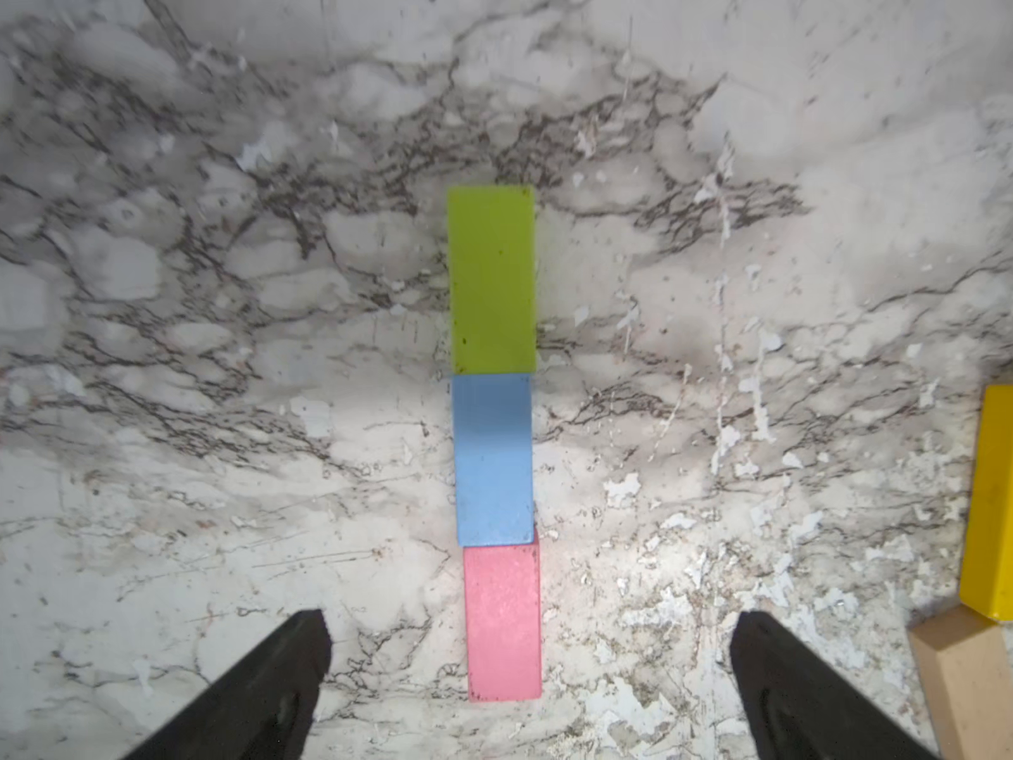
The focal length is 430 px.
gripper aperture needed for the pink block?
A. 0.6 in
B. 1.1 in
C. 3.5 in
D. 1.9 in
B. 1.1 in
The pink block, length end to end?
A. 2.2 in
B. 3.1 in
A. 2.2 in
